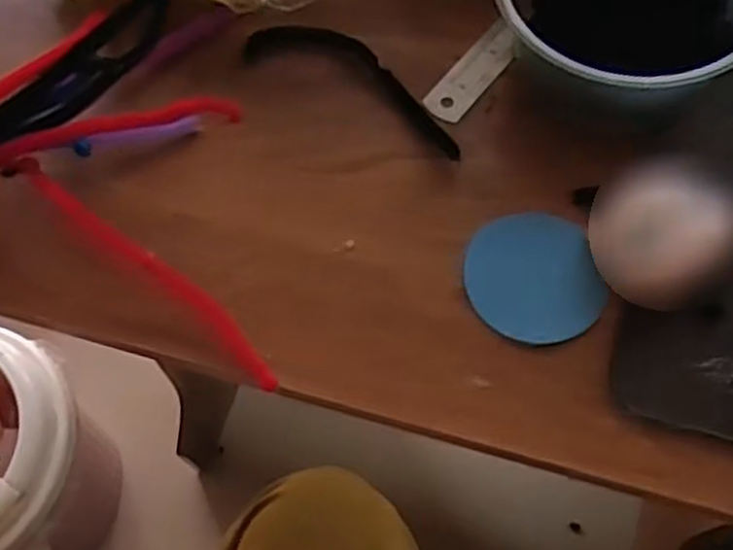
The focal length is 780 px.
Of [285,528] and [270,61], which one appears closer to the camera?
[270,61]

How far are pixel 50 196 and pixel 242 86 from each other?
0.103 metres

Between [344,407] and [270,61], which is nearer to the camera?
[344,407]

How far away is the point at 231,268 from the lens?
325mm

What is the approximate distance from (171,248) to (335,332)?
0.078 m

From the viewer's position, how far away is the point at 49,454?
0.717 metres

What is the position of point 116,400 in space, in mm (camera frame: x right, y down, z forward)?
(-307, 155, 956)

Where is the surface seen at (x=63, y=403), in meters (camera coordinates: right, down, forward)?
(-0.287, 0.122, 0.737)

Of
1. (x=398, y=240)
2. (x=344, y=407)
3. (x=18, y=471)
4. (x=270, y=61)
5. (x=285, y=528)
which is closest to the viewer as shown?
(x=344, y=407)

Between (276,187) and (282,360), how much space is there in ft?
0.268

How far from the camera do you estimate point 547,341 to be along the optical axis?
31.0 cm

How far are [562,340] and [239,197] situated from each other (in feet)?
0.492

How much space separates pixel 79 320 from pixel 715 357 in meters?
0.256

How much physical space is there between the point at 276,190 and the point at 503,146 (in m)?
0.103

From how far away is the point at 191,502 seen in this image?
98.9 centimetres

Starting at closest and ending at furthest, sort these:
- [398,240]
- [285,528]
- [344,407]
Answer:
[344,407]
[398,240]
[285,528]

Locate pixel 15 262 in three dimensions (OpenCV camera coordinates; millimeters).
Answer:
(-148, -5, 329)

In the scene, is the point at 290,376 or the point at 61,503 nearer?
the point at 290,376

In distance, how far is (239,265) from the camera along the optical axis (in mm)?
326

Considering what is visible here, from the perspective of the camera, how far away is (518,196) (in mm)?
338

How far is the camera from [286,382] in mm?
306

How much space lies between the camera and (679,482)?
28.7 centimetres

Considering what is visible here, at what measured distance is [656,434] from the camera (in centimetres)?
29.4
